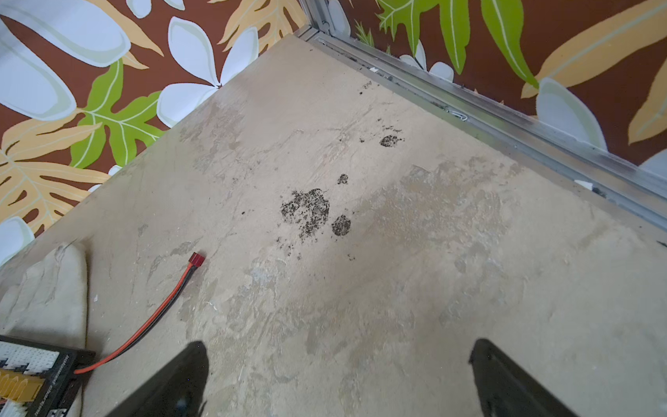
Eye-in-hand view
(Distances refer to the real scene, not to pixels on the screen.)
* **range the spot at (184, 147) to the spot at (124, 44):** 7 inches
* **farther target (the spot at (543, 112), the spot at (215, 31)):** the spot at (215, 31)
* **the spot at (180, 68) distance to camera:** 18 inches
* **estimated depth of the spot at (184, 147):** 16 inches
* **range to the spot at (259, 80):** 17 inches
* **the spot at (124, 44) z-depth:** 16 inches
